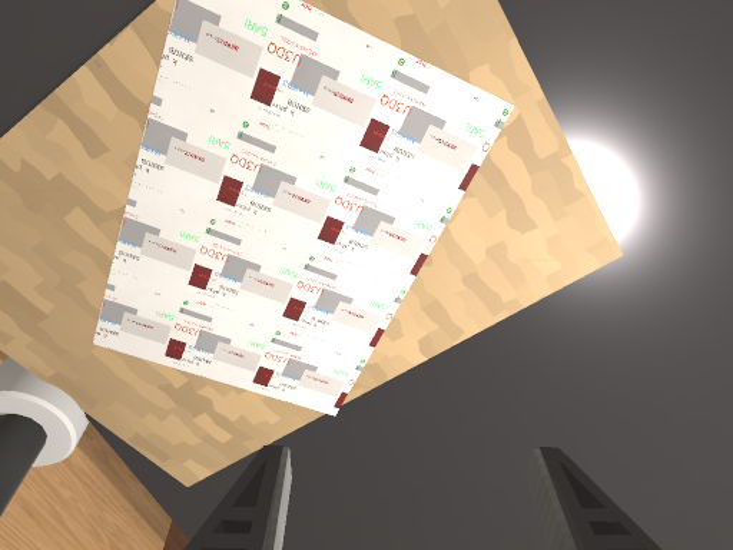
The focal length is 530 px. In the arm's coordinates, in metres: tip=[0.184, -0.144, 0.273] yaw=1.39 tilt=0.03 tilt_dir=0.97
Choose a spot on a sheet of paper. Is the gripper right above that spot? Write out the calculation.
Sheet of paper: at (285, 196)
Spot straight below the gripper: (365, 107)
Offset right in the image ≈ -0.055 m
Offset up in the image ≈ -0.061 m
Image right, in the arm's axes = (cos(yaw), sin(yaw)) = (cos(1.39), sin(1.39)) = (0.180, 0.984)
Image up, in the arm's axes = (-sin(yaw), cos(yaw)) = (-0.984, 0.180)
Move = offset right · image right + offset up · image up = -0.055 · (0.180, 0.984) + (-0.061) · (-0.984, 0.180) = (0.050, -0.065) m
Goal = tip + move = (0.184, -0.144) + (0.050, -0.065) = (0.234, -0.209) m
Distance to move = √(0.050² + (-0.065)²) = 0.082 m
Lined up (within 0.02 m)? 0.082 ≥ 0.02, so no
